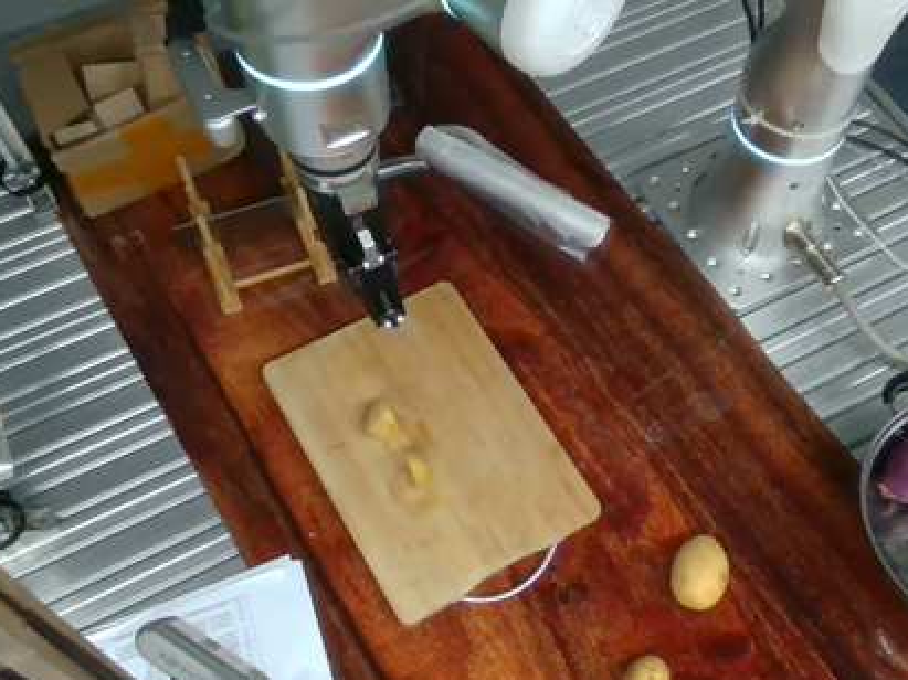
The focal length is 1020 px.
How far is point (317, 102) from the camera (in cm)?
68.8
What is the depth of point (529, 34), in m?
0.614
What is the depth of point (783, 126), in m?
1.041
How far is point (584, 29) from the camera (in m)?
0.638
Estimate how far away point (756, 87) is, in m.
1.031
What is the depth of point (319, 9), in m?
0.622
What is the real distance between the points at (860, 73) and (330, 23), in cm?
57.0
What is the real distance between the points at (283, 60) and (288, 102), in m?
0.047
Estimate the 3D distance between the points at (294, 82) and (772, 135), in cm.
56.3
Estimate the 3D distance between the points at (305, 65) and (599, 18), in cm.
19.0
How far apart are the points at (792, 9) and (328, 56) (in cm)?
48.5
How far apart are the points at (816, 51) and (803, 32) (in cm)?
2.3
